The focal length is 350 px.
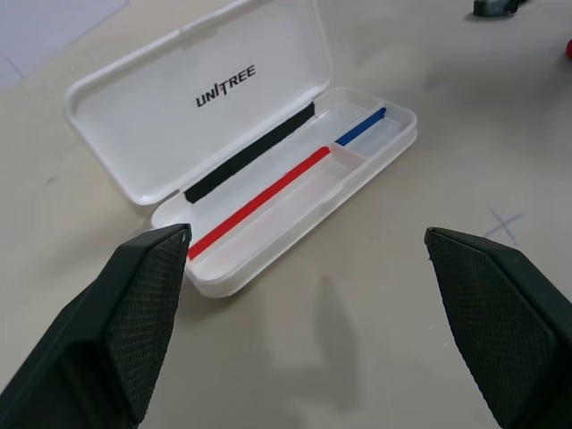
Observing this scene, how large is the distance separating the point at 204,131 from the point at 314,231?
109 millimetres

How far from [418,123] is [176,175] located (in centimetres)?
19.2

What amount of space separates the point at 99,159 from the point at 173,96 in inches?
2.44

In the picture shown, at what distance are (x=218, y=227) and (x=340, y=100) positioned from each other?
6.48 inches

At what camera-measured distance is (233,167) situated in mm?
280

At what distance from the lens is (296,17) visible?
25.8 centimetres

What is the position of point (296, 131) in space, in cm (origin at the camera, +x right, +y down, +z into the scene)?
(1.0, -7.3, 30.5)

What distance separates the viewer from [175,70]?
0.22 m

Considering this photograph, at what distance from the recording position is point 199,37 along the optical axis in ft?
0.73

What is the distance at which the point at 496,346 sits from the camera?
0.234ft

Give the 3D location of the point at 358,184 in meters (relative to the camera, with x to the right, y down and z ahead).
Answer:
(0.050, -0.022, 0.240)

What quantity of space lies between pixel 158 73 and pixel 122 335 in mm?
196

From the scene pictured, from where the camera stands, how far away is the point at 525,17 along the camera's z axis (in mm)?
347

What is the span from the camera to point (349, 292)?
19.9 cm

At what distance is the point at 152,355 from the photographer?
7.4cm

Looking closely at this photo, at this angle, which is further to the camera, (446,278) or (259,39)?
(259,39)

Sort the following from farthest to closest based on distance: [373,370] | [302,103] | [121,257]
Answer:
1. [302,103]
2. [373,370]
3. [121,257]

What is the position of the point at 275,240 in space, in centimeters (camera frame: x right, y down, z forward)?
(-0.6, 1.5, 21.6)

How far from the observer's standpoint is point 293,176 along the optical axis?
10.50 inches

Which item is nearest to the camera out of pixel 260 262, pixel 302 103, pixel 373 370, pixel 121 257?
pixel 121 257

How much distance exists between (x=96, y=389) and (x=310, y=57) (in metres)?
0.28

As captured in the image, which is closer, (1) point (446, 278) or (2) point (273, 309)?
(1) point (446, 278)
